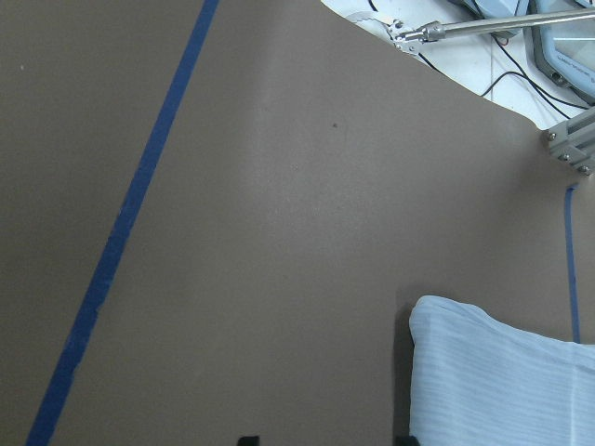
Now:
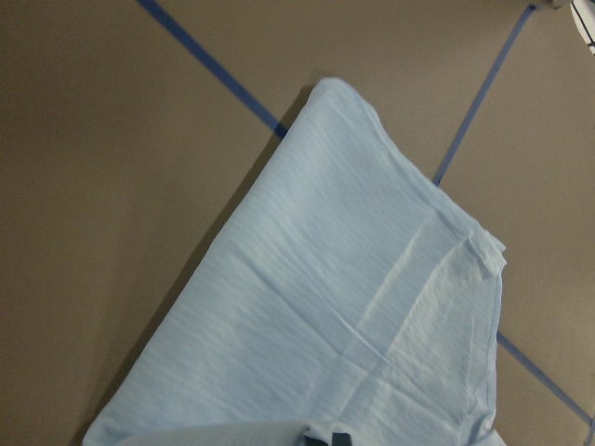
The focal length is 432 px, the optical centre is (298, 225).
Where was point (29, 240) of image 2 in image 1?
out of view
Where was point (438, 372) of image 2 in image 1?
out of view
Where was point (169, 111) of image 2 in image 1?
out of view
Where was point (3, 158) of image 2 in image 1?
out of view
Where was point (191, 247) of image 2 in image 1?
out of view
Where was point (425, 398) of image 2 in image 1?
out of view
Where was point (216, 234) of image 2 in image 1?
out of view
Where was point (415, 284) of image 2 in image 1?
out of view
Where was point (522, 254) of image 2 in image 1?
out of view
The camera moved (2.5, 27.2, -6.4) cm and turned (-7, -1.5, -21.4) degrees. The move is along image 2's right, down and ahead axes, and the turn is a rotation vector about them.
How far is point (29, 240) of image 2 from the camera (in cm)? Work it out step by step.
Match in image 1: out of view, so can't triangulate
Depth by eye ≈ 27.0 cm
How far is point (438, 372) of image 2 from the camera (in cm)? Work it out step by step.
Match in image 1: out of view, so can't triangulate
Depth by eye ≈ 43.1 cm
